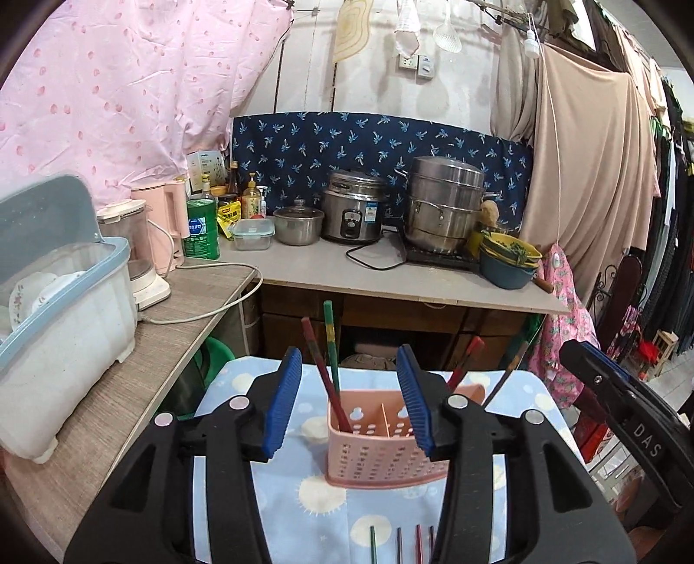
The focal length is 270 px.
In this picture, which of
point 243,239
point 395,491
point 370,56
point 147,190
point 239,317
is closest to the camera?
point 395,491

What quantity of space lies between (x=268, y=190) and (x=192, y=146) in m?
0.453

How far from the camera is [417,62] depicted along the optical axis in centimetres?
91.1

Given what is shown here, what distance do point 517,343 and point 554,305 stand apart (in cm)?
26.6

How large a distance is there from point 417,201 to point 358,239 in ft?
0.855

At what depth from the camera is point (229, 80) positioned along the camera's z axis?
2.552 ft

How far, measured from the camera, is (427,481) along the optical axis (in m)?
0.282

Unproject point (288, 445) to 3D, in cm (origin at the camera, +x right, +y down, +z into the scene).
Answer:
(-8.6, 23.8, 32.8)

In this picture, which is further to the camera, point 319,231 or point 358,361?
point 358,361

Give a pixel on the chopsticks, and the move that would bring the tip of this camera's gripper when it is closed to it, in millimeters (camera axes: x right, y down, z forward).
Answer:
[323, 373], offset (-23, 53, 113)

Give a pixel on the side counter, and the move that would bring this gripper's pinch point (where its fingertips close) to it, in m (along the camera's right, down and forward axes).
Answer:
[130, 373], offset (-0.353, 0.116, 0.177)

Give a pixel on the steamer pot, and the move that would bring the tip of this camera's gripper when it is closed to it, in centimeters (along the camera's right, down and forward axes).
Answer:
[446,200], offset (32.1, -29.8, 66.5)

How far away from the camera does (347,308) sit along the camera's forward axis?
83.2 cm

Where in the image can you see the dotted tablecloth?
(278, 508)

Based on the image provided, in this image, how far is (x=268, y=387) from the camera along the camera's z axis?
89 mm

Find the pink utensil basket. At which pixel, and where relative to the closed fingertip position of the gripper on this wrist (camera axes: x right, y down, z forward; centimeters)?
(382,451), offset (3.6, 14.0, 10.1)

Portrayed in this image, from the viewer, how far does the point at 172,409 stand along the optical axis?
49.4 centimetres

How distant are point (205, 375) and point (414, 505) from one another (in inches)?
25.45

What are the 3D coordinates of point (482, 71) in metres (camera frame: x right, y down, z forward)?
(0.689, -1.072, 0.915)

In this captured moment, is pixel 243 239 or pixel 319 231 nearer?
pixel 243 239

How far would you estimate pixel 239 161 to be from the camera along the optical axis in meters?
1.125

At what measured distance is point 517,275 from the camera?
2.500ft
